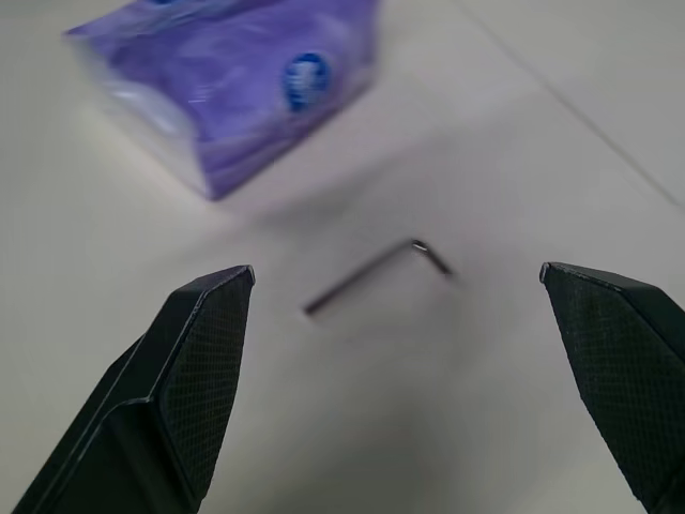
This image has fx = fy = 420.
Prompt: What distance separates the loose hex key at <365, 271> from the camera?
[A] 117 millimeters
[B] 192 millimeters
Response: [B]

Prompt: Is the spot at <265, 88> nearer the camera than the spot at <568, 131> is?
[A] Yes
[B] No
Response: [A]

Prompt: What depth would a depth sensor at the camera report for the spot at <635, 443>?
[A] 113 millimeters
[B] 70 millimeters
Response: [B]

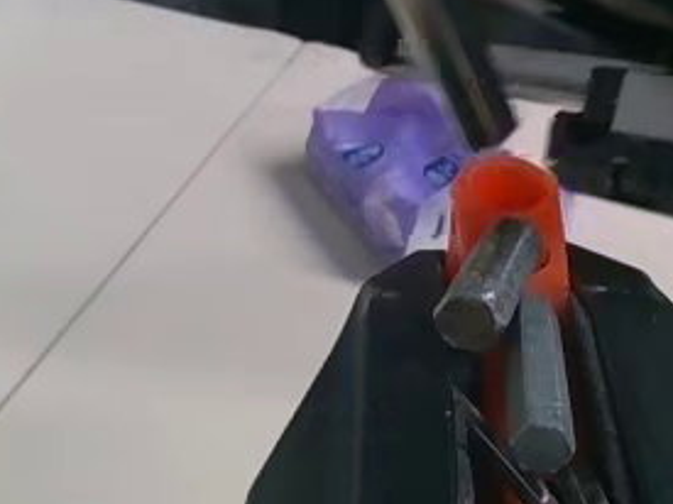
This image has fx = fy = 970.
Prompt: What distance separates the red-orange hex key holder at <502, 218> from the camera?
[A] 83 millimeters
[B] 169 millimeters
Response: [A]

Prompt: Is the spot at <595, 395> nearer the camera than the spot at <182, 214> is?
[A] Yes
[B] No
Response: [A]

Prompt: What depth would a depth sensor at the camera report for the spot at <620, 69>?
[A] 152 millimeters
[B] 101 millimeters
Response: [B]

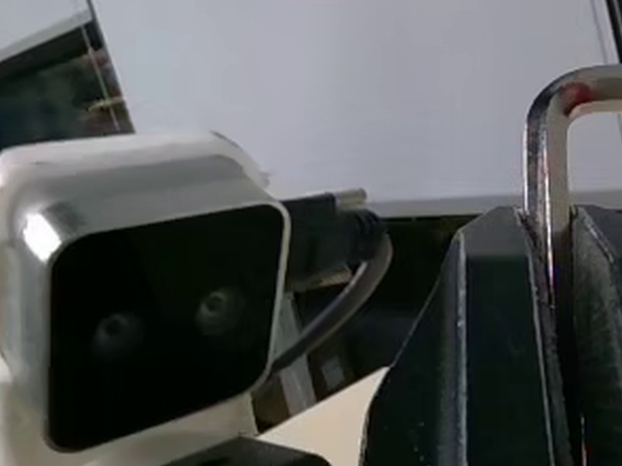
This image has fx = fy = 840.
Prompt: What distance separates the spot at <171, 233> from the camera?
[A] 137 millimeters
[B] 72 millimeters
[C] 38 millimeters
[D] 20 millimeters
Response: [A]

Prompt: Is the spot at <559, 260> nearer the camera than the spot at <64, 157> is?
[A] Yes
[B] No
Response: [A]

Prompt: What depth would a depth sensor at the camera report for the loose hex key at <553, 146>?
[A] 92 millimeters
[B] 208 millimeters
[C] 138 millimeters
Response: [A]

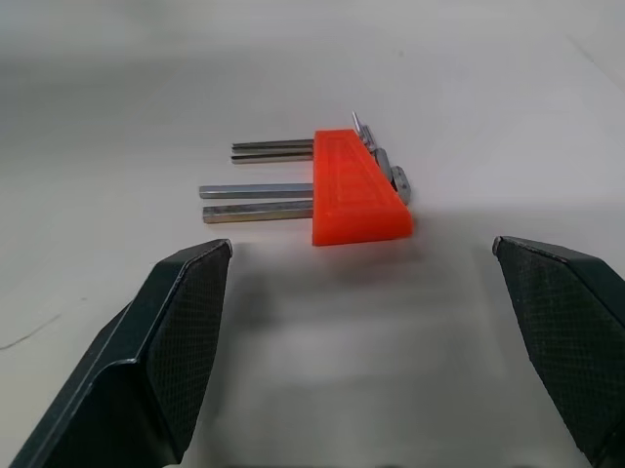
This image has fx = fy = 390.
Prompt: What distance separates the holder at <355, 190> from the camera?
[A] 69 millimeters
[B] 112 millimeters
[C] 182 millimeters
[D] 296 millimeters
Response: [B]

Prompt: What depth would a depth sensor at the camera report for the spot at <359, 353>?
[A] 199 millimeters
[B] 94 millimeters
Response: [B]

